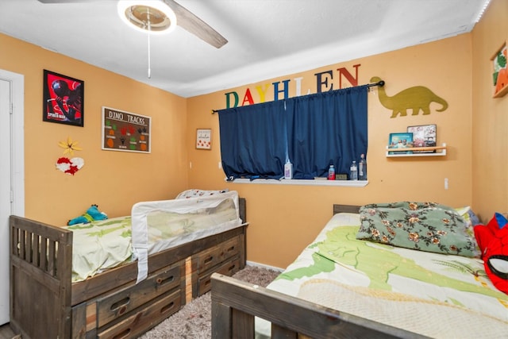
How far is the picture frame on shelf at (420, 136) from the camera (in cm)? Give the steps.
Opposite edges: (406, 131), (436, 131)
Physical size ≈ 27.0 cm
Apparent size = 436 - 406 = 30 px
Focal length ≈ 230 px
Depth = focal length · physical size / apparent size = 230 · 27.0 / 30 = 207.0 cm
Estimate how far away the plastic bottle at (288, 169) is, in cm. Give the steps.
Opposite edges: (288, 158), (288, 179)
Physical size ≈ 24.6 cm
Apparent size = 179 - 158 = 21 px
Depth = focal length · physical size / apparent size = 230 · 24.6 / 21 = 269.4 cm
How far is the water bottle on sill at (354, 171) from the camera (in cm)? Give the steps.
Opposite edges: (353, 160), (353, 180)
Physical size ≈ 20.9 cm
Apparent size = 180 - 160 = 20 px
Depth = focal length · physical size / apparent size = 230 · 20.9 / 20 = 240.3 cm
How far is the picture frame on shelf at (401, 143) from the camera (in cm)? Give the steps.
Opposite edges: (387, 143), (412, 143)
Physical size ≈ 23.4 cm
Apparent size = 412 - 387 = 25 px
Depth = focal length · physical size / apparent size = 230 · 23.4 / 25 = 215.3 cm
